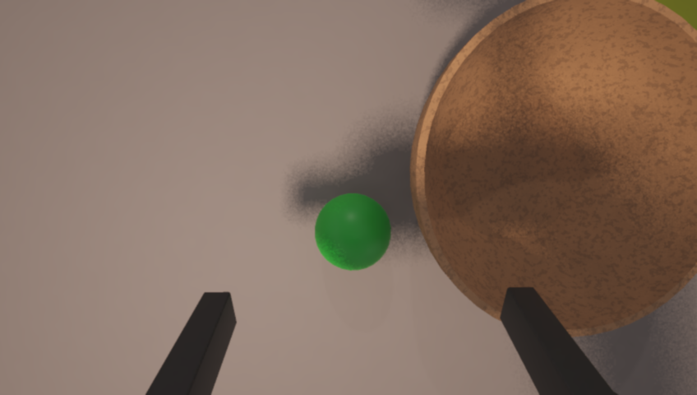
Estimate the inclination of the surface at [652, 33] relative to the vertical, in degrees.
9 deg
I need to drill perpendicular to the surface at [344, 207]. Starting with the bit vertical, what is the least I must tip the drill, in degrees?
51 deg
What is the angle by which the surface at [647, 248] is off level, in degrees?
72 deg
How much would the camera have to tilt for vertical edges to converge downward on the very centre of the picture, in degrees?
8 deg
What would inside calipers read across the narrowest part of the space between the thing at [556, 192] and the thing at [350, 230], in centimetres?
1.7 centimeters
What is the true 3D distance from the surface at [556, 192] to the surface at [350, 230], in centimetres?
14.0 centimeters
